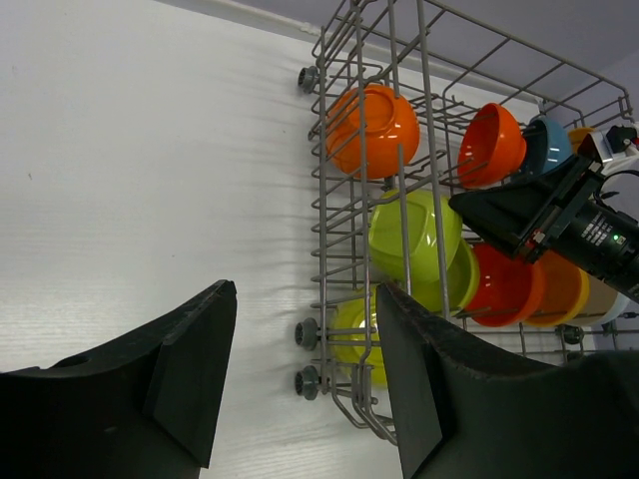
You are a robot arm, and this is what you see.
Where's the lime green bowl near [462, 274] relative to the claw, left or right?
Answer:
right
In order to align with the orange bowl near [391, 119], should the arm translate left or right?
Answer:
right
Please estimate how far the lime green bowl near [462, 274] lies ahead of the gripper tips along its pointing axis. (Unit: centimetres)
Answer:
15.9 cm
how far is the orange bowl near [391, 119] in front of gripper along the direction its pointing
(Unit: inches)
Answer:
11.3 in
